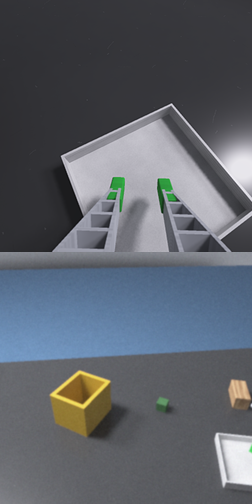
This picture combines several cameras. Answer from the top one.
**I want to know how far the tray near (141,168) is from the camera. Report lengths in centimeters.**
16.7cm

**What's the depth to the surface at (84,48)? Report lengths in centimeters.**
26.5cm

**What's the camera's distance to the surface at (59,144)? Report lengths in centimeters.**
18.6cm

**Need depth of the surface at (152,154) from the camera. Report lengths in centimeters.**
17.3cm

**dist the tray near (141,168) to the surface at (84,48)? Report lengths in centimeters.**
19.3cm

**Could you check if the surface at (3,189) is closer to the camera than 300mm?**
yes

